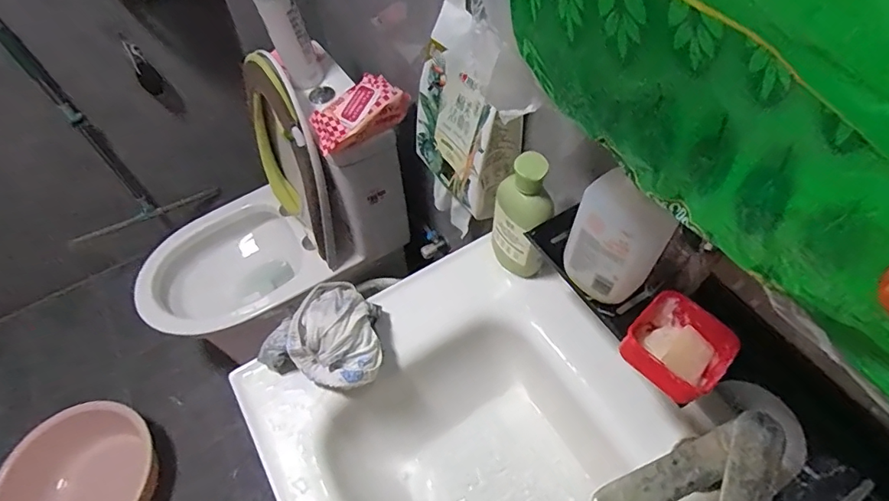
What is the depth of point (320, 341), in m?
0.599
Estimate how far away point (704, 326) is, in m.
0.463
